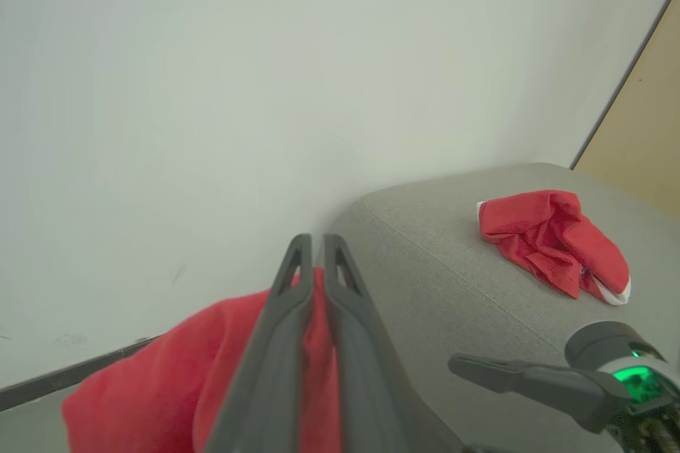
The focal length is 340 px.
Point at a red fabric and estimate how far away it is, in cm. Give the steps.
Location: (548, 239)
Opposite edges: (534, 274), (580, 206)
Apparent span = √((580 - 534)² + (274 - 206)²) = 82 px
True span ≈ 11.4 cm
Depth = focal length × true span / apparent span = 340 × 11.4 / 82 = 47.3 cm
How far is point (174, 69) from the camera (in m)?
0.393
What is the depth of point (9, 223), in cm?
37.2
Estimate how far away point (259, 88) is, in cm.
47.2
